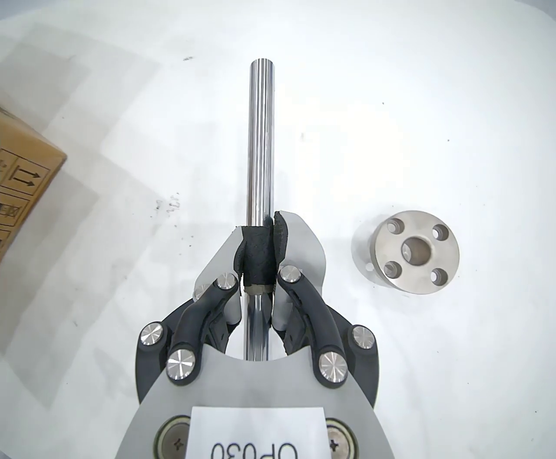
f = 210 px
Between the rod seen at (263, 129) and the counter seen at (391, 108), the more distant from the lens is the counter.
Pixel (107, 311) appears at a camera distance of 18 centimetres.
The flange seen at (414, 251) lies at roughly 14 centimetres from the camera.
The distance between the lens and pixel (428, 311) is 15 centimetres.
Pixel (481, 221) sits 15 centimetres from the camera.
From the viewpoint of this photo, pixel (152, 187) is 20 centimetres away.
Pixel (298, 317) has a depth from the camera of 8 centimetres.
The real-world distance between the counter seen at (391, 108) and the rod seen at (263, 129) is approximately 14 centimetres.
